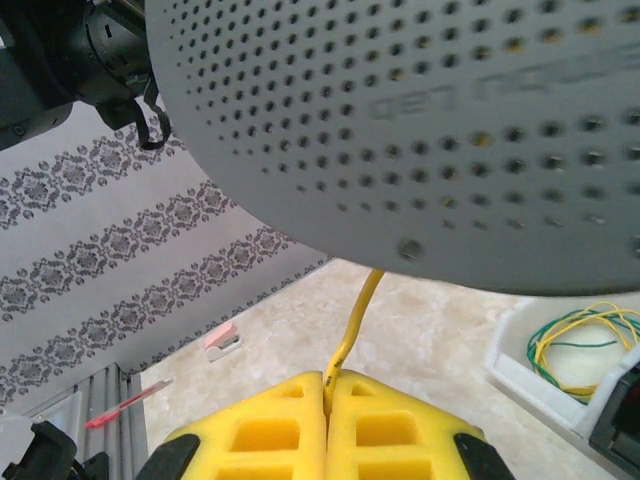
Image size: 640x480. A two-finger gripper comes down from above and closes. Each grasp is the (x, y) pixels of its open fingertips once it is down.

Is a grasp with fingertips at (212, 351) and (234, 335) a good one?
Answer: No

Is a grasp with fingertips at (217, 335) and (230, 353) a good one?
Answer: Yes

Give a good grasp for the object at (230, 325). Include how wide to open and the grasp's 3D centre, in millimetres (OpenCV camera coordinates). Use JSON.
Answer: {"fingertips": [[201, 353], [248, 334]], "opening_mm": 86, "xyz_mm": [-162, 170, 668]}

